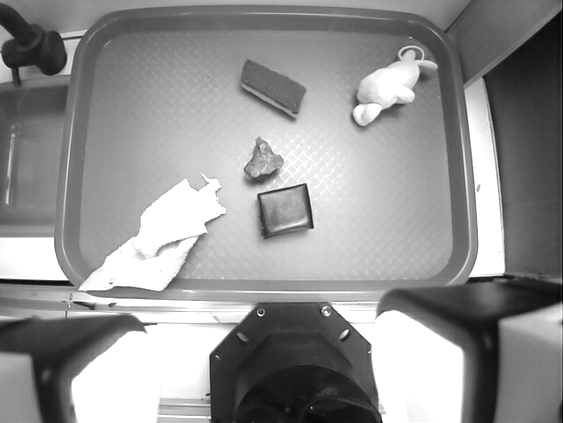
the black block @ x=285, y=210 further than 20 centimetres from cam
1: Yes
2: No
1
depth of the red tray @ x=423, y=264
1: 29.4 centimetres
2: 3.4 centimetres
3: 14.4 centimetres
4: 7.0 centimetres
1
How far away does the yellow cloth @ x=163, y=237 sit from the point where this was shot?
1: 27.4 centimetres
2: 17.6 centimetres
1
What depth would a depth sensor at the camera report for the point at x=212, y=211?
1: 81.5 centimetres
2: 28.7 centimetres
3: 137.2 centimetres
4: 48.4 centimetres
2
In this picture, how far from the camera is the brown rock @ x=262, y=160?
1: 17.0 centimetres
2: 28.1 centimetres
2
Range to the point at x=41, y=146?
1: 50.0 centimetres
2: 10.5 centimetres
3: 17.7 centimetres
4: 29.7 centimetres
4
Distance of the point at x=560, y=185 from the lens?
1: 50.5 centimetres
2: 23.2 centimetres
2
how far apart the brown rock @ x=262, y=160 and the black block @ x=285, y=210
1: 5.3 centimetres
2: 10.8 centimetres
1
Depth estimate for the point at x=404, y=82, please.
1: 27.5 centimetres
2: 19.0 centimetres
1
